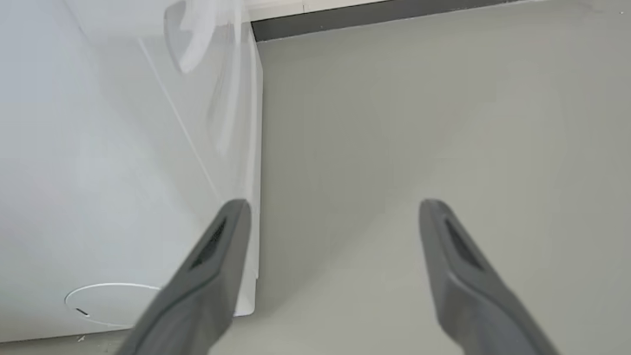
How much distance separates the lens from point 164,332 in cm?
7.3

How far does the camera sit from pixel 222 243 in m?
0.096

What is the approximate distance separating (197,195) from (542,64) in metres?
0.640

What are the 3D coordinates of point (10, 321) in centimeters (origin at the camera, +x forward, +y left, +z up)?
(44.3, 31.8, -15.0)

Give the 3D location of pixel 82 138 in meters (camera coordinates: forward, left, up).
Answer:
(0.257, 0.139, 0.023)

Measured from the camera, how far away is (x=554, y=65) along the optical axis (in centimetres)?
70.8

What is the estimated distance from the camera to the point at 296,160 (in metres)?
0.661

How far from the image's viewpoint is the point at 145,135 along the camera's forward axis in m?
0.268

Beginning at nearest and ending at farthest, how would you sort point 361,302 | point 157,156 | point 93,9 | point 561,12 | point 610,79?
1. point 93,9
2. point 157,156
3. point 361,302
4. point 610,79
5. point 561,12

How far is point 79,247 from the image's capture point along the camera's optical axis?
0.346m

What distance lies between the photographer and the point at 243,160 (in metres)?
0.537

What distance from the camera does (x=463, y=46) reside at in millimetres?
777

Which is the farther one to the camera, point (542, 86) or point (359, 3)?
point (359, 3)

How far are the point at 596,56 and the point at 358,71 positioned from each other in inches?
15.91

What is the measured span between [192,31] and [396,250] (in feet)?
1.110

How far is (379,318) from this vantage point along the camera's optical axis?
47.9 centimetres

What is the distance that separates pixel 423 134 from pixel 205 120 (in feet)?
1.213

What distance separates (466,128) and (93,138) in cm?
53.4

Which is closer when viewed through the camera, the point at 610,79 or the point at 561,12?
the point at 610,79

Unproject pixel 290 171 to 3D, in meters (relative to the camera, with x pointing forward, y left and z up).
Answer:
(0.648, 0.039, 0.010)

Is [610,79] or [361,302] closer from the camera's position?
[361,302]

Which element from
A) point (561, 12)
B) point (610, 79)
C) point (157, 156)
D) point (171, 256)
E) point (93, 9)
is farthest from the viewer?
point (561, 12)

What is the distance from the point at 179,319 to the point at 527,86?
2.411 feet
